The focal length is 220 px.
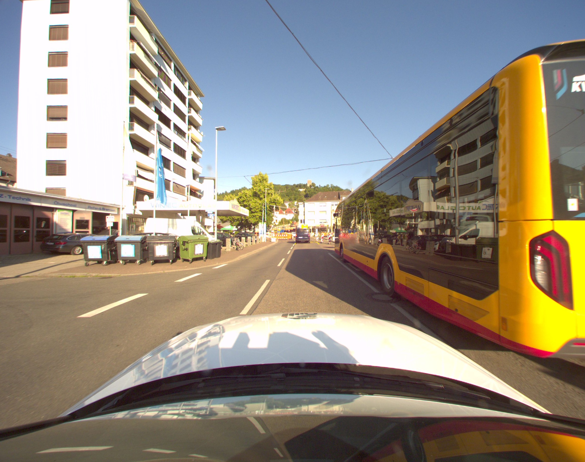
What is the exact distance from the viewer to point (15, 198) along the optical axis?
13468 millimetres

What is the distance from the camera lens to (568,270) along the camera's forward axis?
1.92 meters

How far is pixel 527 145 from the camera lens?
6.59 feet

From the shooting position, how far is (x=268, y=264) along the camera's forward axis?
10.4 meters

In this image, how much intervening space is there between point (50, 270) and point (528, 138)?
15.4m

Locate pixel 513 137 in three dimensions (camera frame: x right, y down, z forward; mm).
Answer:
(2049, -857, 2070)

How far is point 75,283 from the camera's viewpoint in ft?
23.3

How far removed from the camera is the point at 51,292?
5.83 m

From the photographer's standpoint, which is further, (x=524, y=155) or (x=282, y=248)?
(x=282, y=248)

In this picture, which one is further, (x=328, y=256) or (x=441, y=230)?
(x=328, y=256)

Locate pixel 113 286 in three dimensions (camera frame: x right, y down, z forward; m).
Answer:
(-5.45, 1.67, 6.53)

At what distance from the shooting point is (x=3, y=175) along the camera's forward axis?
4027cm

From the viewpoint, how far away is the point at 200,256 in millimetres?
12162

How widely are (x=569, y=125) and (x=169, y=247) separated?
41.9ft

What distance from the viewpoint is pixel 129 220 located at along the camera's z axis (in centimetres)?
2477

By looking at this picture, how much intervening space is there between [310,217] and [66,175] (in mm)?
63263

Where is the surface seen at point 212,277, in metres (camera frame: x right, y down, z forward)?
(-2.85, 1.61, 7.44)

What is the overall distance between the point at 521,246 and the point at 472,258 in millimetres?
480

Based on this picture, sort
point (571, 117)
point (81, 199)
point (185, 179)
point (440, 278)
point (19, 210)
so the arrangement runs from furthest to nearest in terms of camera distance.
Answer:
point (81, 199)
point (19, 210)
point (185, 179)
point (440, 278)
point (571, 117)

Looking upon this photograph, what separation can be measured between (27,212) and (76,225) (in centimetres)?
308

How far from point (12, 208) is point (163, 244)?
1136 centimetres

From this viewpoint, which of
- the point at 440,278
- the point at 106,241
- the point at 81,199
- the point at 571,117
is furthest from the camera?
the point at 81,199

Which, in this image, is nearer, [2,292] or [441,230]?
[441,230]
